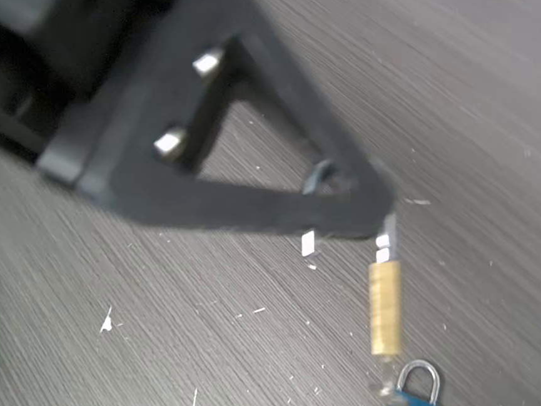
Find the brass padlock and give the pixel. It may not be in the frame, in which case answer 'missing'.

(386,308)

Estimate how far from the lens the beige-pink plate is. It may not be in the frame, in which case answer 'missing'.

missing

